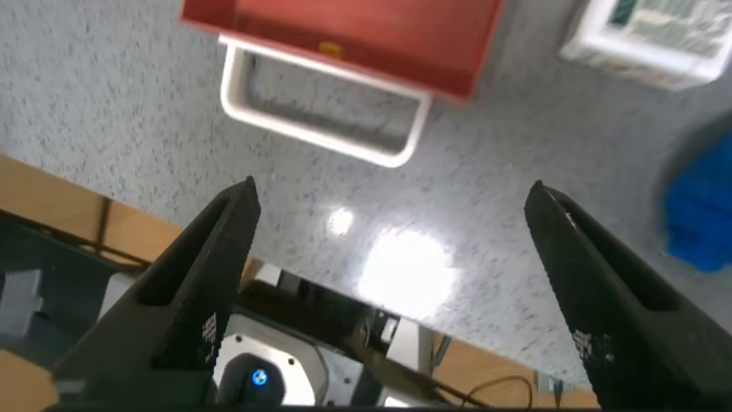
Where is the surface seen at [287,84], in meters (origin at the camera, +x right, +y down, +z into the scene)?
(-0.060, -0.100, 0.293)

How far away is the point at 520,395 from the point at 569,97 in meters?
1.178

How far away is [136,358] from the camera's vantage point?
63 millimetres

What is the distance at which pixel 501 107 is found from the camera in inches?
10.51

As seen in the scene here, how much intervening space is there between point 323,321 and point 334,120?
235mm

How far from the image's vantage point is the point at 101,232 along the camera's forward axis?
4.363 ft

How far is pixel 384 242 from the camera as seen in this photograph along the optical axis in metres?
0.302

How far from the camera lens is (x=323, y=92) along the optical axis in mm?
289

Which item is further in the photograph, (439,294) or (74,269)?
(74,269)

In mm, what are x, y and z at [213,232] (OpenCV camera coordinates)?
(-37, 6, 92)

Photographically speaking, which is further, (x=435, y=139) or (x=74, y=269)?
(x=74, y=269)

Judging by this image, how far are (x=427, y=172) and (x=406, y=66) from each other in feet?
0.260

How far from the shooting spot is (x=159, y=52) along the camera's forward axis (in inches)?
12.14

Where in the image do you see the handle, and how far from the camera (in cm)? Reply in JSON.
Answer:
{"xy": [320, 120], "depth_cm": 29.4}

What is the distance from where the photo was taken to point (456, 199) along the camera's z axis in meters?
0.285

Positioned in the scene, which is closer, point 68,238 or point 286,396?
point 286,396

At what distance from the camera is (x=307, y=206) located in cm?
31.0

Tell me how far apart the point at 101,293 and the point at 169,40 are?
0.910ft
